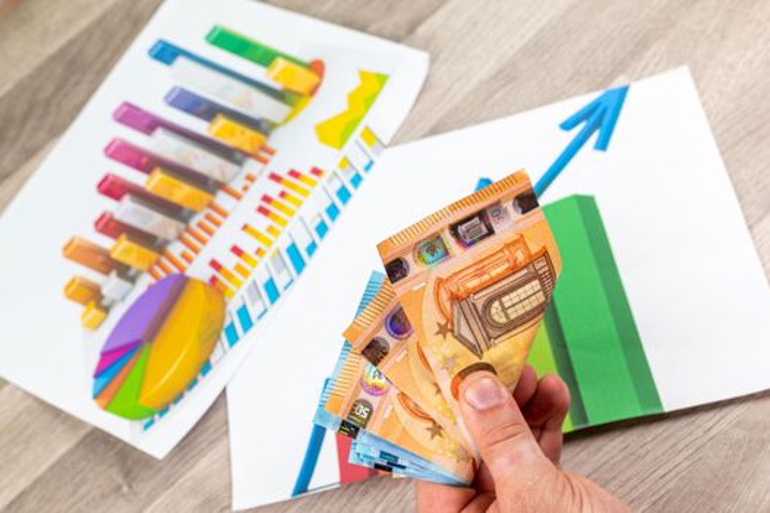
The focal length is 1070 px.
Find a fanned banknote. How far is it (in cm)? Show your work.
Position in the image: (475, 280)
Opposite edges: (451, 406), (507, 178)
Apparent size = sqrt((507 - 451)^2 + (406 - 178)^2) = 235 px
Real size: about 10.2 cm
Depth = focal length * real size / apparent size = 1070 * 10.2 / 235 = 46.4 cm
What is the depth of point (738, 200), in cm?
54.9
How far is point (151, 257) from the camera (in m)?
0.641
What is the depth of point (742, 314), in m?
0.535
